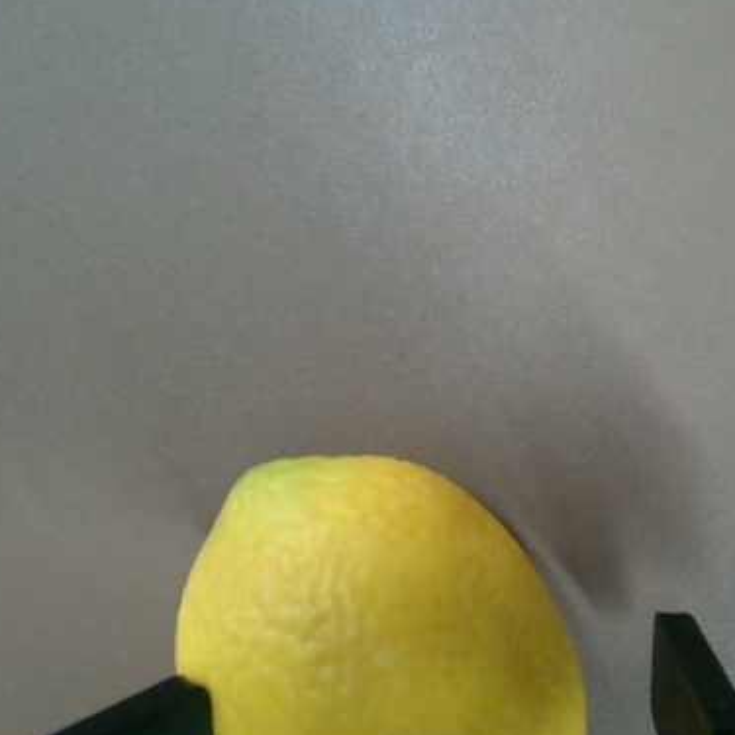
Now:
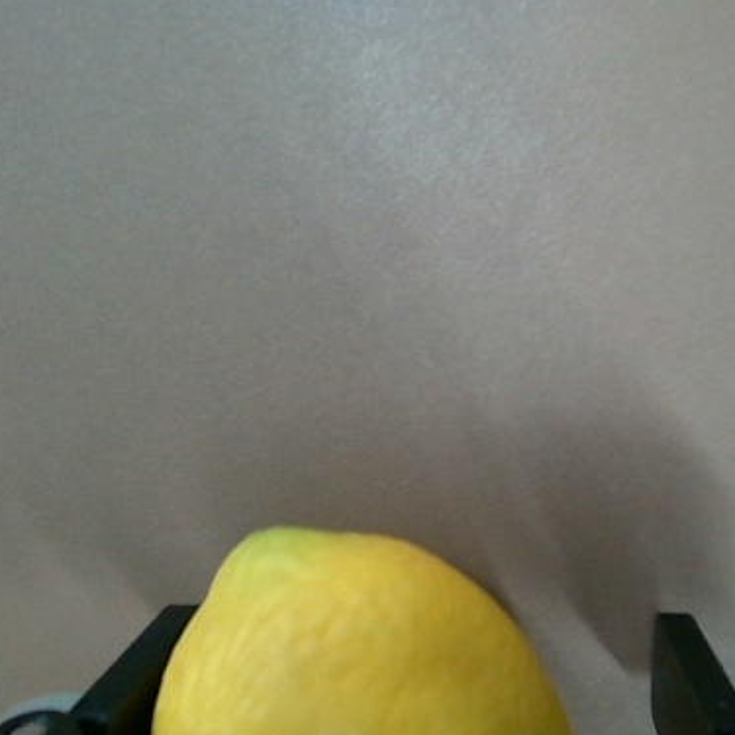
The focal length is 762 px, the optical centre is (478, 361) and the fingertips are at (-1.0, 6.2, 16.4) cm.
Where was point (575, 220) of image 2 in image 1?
[608, 219]
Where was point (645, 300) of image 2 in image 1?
[673, 293]
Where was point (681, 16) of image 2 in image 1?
[708, 31]
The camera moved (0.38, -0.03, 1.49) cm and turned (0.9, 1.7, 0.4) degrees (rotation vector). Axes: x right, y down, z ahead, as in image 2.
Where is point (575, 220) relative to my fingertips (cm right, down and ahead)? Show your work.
Same point in image 1: (608, 219)
Lens distortion: small
With the camera's turn undone = (608, 219) rotated by (-0.9, -1.7, -0.4) degrees = (584, 231)
Shift in y = 231 − 220 = 11 px
Pixels from centre = 231 − 361 = -130 px
Depth = (focal length × move down − pixels from centre × move ahead) / shift = (762 × (-0.03) − (-130) × 1.49) / 11 = (-22.86 − (-193.7)) / 11 = 170.84 / 11 = 15.5 cm
Right of the camera = (x − centre x) × depth / focal length = (575 − 478) × 15.5 / 762 = 2.0 cm
Down from the camera = (y − centre y) × depth / focal length = (220 − 361) × 15.5 / 762 = -2.9 cm
Offset = (right, down, depth) − fingertips = (2.0, -2.9, 15.5) − (-1.0, 6.2, 16.4) = (3.0, -9.1, -0.9) cm
Between the fingers? no
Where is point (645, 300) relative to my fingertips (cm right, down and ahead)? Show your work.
Same point in image 1: (673, 293)
Lens distortion: small
With the camera's turn undone = (673, 293) rotated by (-0.9, -1.7, -0.4) degrees = (648, 304)
Shift in y = 304 − 300 = 4 px, too small to triangulate
Depth by eye ≈ 14.9 cm
Right of the camera = (x − centre x) × depth / focal length = (645 − 478) × 14.9 / 762 = 3.3 cm
Down from the camera = (y − centre y) × depth / focal length = (300 − 361) × 14.9 / 762 = -1.2 cm
Offset = (right, down, depth) − fingertips = (3.3, -1.2, 14.9) − (-1.0, 6.2, 16.4) = (4.3, -7.4, -1.5) cm
Between the fingers? no
